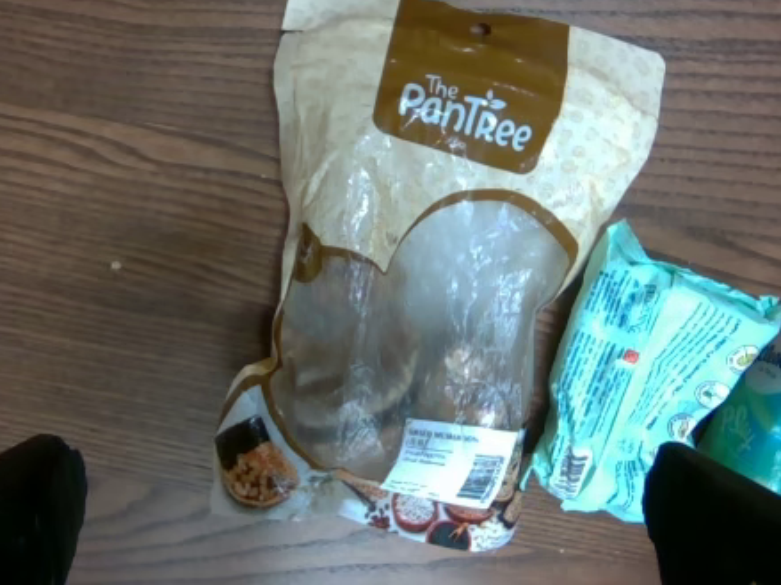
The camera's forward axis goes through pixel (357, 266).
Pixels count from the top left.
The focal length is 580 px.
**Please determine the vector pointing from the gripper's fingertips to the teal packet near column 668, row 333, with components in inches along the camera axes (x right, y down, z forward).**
(4.9, -0.3, 5.1)

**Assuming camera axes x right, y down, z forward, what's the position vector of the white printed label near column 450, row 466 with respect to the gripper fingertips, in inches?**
(1.5, 1.8, 5.3)

